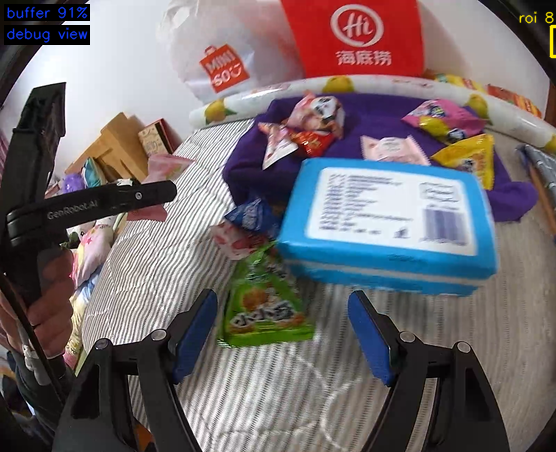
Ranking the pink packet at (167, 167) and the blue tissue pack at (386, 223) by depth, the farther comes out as the pink packet.
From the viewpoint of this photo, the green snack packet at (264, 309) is 14 cm away.
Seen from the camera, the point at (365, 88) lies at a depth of 26 cm.
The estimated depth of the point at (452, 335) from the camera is 11 cm.
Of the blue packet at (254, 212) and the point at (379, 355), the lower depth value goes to the point at (379, 355).
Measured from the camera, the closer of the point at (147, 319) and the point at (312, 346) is the point at (312, 346).
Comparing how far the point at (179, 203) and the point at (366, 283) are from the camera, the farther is the point at (179, 203).
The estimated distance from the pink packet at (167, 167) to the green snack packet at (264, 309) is 15 cm.
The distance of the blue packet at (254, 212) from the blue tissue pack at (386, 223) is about 11 cm.
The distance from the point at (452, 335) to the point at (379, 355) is 11 cm.
